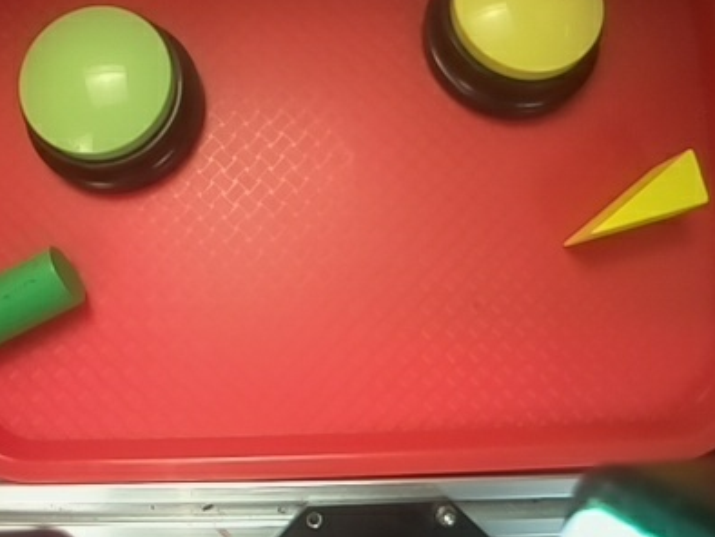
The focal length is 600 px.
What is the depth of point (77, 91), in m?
0.263
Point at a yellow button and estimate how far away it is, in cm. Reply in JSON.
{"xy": [521, 15], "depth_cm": 26.1}
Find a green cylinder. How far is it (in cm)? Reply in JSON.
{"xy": [9, 302], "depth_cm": 26.2}
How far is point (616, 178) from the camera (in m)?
0.299
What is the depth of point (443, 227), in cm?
29.8
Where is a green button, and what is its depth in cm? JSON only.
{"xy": [104, 91], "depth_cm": 26.3}
